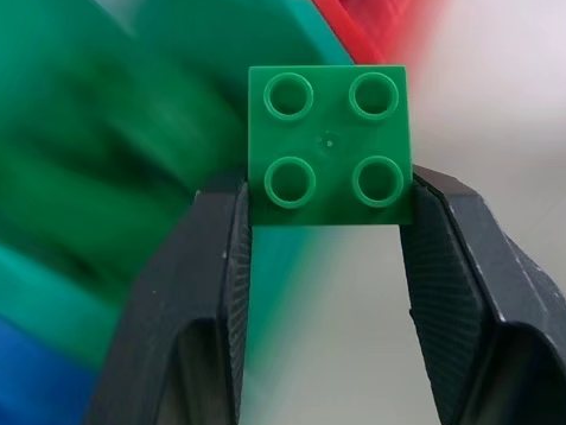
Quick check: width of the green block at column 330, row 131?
about 3.0 centimetres
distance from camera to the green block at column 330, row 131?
about 8.8 centimetres
